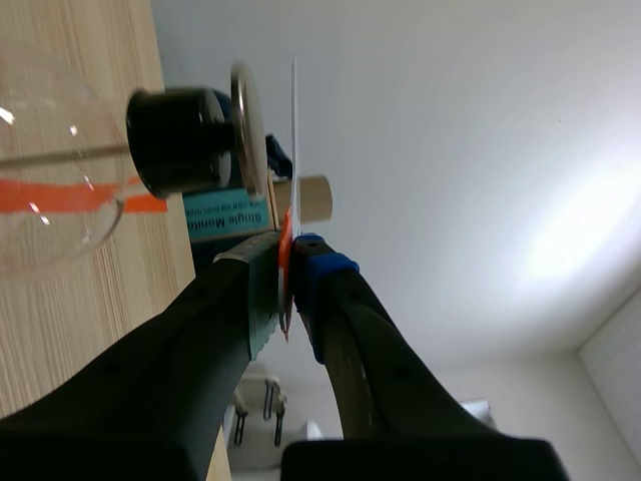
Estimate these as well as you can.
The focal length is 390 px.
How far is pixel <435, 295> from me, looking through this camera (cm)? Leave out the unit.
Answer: 169
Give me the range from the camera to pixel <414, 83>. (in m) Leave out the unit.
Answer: 0.97
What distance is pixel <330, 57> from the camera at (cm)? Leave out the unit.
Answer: 90
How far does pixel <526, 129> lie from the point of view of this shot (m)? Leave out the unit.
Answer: 1.09
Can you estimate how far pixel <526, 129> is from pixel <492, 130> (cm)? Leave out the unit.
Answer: 10
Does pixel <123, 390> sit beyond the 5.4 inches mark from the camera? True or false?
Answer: false
